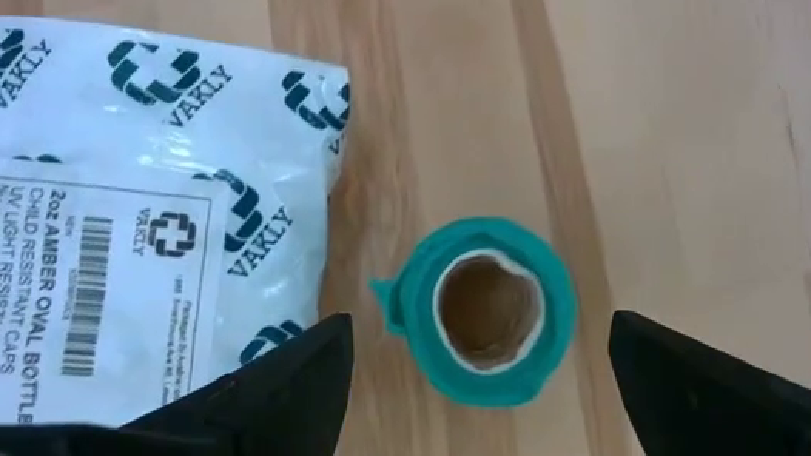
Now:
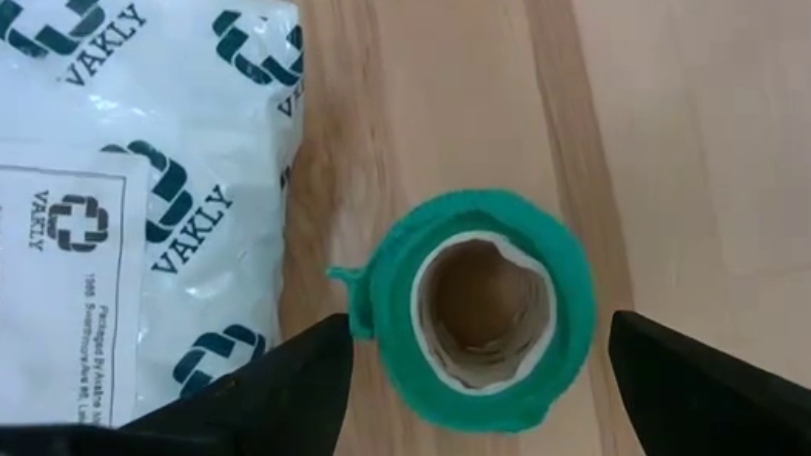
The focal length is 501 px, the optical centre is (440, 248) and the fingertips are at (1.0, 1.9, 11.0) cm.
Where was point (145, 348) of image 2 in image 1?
[220, 337]
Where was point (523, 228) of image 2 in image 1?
[519, 246]
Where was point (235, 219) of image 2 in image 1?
[294, 234]
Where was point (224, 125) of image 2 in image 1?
[288, 160]
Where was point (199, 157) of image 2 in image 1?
[268, 185]
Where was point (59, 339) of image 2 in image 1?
[151, 327]
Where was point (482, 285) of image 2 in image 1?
[485, 295]
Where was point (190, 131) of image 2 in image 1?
[262, 164]
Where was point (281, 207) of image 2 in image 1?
[326, 227]
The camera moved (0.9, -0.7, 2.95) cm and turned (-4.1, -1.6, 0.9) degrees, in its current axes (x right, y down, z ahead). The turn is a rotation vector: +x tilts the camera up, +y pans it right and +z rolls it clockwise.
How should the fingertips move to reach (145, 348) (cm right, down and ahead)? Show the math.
Match in image 1: (220, 337)
Lens distortion: small
Without the rotation = (220, 337) rotated by (4.1, 1.6, -0.9) degrees = (240, 303)
Shift in x = 240 − 145 = 95 px
Pixels from centre = 240 − 440 = -200 px
Depth = (focal length × move right − pixels from centre × move ahead) / shift = (501 × 0.9 − (-200) × 2.95) / 95 = (450.9 − (-590)) / 95 = 1040.9 / 95 = 11.0 cm
Right of the camera = (x − centre x) × depth / focal length = (145 − 440) × 11.0 / 501 = -6.5 cm
Down from the camera = (y − centre y) × depth / focal length = (348 − 248) × 11.0 / 501 = 2.2 cm
Offset = (right, down, depth) − fingertips = (-6.5, 2.2, 11.0) − (1.0, 1.9, 11.0) = (-7.5, 0.3, 0.0) cm
Is that point where the fingertips would close? no
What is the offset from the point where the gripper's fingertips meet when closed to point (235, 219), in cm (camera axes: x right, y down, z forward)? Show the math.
Match in image 1: (294, 234)
Lens distortion: small
Without the rotation = (294, 234) rotated by (4.1, 1.6, -0.9) degrees = (308, 200)
Shift in x = 308 − 235 = 73 px
Pixels from centre = 308 − 440 = -132 px
Depth = (focal length × move right − pixels from centre × move ahead) / shift = (501 × 0.9 − (-132) × 2.95) / 73 = (450.9 − (-389.4)) / 73 = 840.3 / 73 = 11.5 cm
Right of the camera = (x − centre x) × depth / focal length = (235 − 440) × 11.5 / 501 = -4.7 cm
Down from the camera = (y − centre y) × depth / focal length = (219 − 248) × 11.5 / 501 = -0.7 cm
Offset = (right, down, depth) − fingertips = (-4.7, -0.7, 11.5) − (1.0, 1.9, 11.0) = (-5.7, -2.6, 0.5) cm
Is that point where the fingertips would close? no
